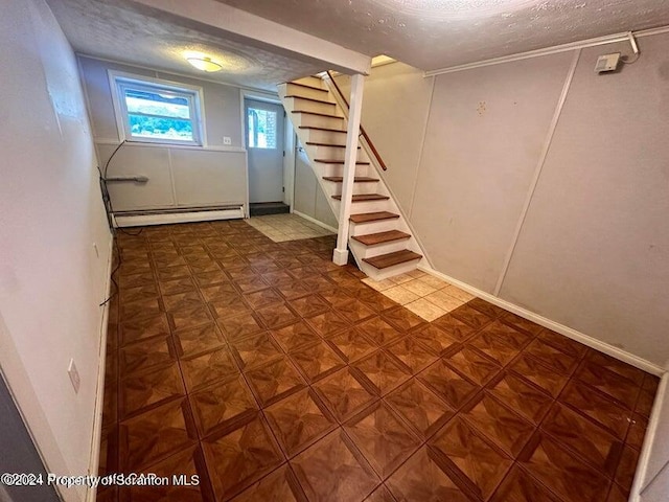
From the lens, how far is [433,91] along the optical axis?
277cm

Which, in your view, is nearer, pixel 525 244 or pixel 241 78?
pixel 525 244

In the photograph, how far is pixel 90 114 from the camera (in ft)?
10.8

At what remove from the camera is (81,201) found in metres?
1.76

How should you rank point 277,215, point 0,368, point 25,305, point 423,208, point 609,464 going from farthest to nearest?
point 277,215 > point 423,208 > point 609,464 > point 25,305 > point 0,368

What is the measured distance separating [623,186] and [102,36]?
441cm

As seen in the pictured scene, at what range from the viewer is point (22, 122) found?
0.97 meters

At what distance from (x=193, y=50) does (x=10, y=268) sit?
290 cm

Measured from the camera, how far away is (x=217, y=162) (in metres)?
4.27

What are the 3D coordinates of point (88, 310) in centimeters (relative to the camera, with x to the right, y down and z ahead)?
(-135, 32, 147)

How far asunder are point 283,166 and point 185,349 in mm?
4166

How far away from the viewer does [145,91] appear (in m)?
3.64

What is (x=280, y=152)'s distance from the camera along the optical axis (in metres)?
5.16

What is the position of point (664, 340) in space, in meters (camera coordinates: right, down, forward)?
(2.19, 0.59, 1.79)

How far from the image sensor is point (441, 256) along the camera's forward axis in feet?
9.84

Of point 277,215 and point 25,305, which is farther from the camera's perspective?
point 277,215

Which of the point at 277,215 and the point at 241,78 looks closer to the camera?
the point at 241,78

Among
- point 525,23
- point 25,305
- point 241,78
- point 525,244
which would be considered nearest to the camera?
point 25,305

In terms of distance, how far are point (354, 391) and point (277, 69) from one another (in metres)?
3.39

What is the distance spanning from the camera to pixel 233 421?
4.32ft

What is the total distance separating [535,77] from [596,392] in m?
2.26

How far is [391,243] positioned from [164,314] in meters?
2.30

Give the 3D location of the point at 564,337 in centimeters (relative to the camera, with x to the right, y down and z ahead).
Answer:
(186, 70, 218)
